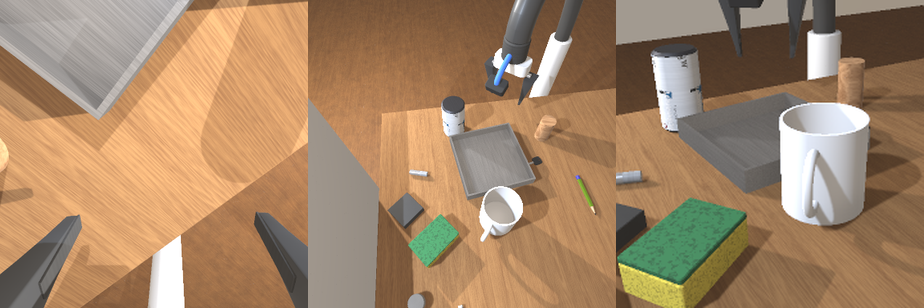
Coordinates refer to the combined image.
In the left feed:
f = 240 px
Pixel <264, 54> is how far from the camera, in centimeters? 15.7 cm.
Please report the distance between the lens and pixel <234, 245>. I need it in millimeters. Close to 1162 mm.
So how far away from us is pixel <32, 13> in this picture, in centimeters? 15.7 cm or so.
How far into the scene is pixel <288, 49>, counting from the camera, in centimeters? It's about 15.4 cm away.
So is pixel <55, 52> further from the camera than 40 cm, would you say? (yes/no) no
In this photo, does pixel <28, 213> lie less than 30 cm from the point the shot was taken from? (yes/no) yes
